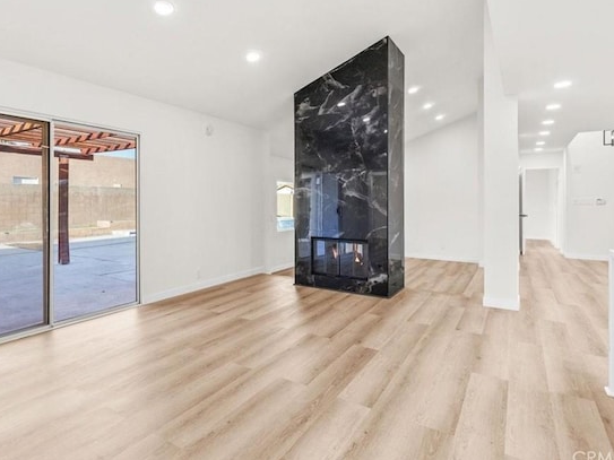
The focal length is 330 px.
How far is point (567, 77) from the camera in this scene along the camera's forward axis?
3.46 m

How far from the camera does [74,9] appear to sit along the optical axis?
2.85m

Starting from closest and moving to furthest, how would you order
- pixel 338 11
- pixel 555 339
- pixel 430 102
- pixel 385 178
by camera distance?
1. pixel 555 339
2. pixel 338 11
3. pixel 385 178
4. pixel 430 102

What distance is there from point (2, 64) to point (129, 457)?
11.7 ft

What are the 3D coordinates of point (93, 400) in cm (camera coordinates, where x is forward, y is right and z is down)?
(222, -135, 108)

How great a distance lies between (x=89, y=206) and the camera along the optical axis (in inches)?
166

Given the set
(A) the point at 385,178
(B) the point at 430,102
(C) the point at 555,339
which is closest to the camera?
(C) the point at 555,339

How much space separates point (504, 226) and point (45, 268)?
5032 mm

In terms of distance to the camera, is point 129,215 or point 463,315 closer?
point 463,315

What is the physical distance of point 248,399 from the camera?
2.16 m

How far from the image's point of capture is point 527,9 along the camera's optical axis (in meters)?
2.27

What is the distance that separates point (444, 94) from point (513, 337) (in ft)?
15.3

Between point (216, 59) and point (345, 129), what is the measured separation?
5.99 ft

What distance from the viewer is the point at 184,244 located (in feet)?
16.0

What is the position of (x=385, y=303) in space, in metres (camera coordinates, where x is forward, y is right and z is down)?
(4.21, 1.00, 0.94)

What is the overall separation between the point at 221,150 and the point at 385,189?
106 inches

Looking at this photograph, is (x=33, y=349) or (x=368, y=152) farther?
(x=368, y=152)

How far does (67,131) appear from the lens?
152 inches

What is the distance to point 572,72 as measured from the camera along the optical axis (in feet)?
10.9

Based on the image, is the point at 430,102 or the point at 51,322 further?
the point at 430,102

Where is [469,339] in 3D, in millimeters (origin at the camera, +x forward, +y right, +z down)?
(3020, 1518, 1019)

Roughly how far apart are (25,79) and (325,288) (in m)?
4.09

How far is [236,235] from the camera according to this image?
18.7 ft
